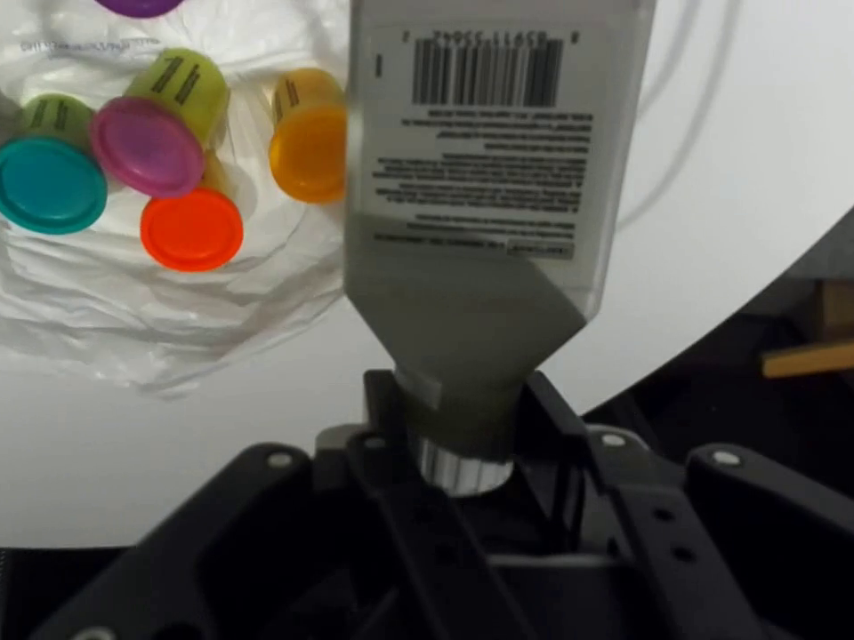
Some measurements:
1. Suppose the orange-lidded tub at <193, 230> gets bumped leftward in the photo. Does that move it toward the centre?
no
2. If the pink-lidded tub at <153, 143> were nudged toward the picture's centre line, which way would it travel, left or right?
right
